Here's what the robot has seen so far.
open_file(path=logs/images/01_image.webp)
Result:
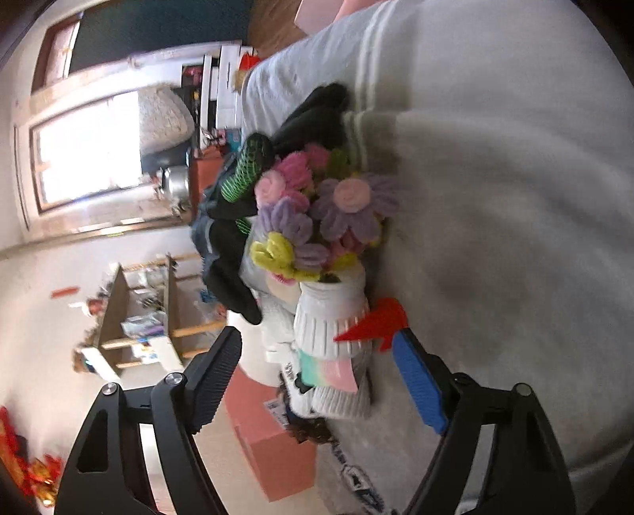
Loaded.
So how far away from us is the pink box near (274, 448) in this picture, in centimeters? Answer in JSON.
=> {"answer_cm": 30.4}
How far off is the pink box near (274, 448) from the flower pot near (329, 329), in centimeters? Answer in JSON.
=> {"answer_cm": 31.4}
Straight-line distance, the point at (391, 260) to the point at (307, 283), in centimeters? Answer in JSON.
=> {"answer_cm": 5.2}
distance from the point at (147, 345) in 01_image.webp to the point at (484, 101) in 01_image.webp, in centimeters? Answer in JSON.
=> {"answer_cm": 96.6}
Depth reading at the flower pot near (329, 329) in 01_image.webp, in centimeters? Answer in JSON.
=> {"answer_cm": 14.4}
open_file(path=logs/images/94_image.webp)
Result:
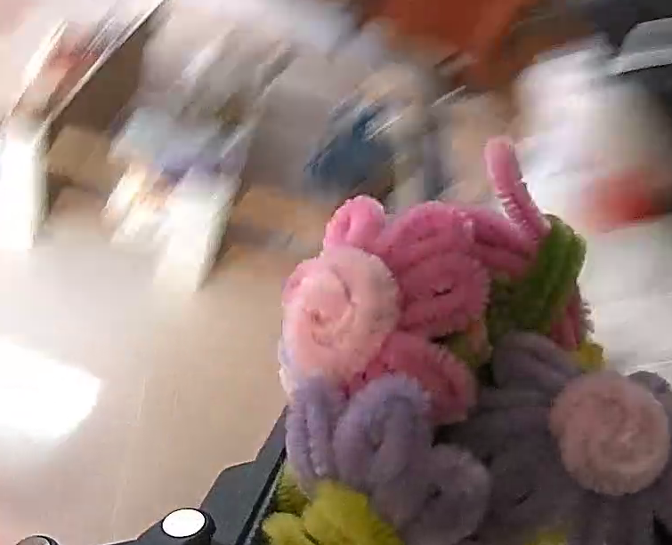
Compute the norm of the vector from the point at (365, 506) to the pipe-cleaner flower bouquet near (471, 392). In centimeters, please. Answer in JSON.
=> {"answer_cm": 2.3}
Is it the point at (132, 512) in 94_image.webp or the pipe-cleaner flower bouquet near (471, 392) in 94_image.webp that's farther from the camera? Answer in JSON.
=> {"answer": "point at (132, 512) in 94_image.webp"}
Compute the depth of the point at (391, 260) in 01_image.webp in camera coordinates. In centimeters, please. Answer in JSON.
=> {"answer_cm": 14.1}
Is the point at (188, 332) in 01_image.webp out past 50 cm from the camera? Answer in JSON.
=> {"answer": true}
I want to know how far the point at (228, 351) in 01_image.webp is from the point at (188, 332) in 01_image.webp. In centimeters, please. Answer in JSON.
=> {"answer_cm": 79.7}
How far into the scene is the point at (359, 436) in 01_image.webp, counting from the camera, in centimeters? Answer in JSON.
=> {"answer_cm": 21.4}
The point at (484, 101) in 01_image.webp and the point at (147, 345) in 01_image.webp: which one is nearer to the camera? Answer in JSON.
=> {"answer": "point at (484, 101) in 01_image.webp"}
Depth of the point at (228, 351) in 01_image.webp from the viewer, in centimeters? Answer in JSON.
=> {"answer_cm": 9.6}
